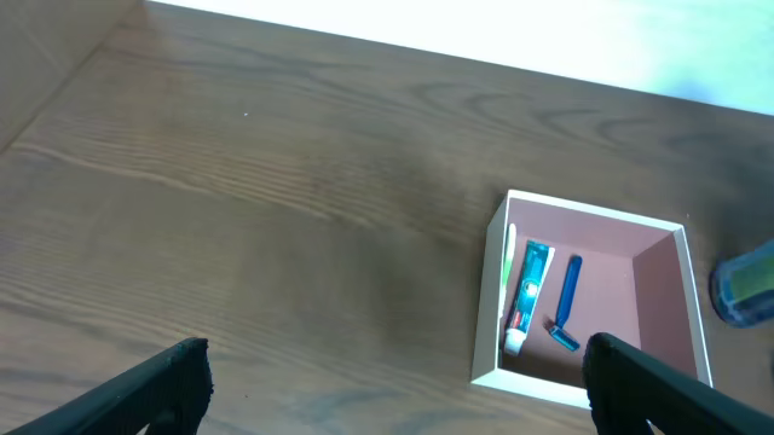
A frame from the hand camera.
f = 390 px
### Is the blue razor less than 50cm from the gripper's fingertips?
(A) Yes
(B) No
(A) Yes

